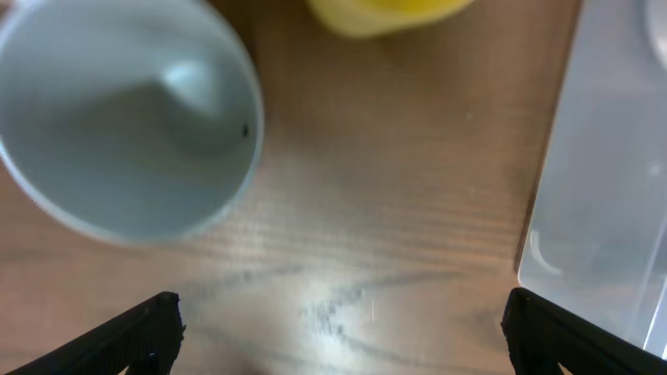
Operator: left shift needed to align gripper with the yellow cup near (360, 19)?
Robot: no
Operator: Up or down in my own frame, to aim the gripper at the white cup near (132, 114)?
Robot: up
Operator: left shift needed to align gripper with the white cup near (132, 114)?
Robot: yes
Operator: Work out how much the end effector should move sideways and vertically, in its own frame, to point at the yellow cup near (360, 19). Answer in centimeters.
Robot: 1.3 cm to the right; 7.4 cm up
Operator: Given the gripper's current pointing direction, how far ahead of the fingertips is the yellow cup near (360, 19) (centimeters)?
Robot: around 12.8 cm
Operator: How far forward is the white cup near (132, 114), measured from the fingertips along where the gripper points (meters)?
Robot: around 0.086 m
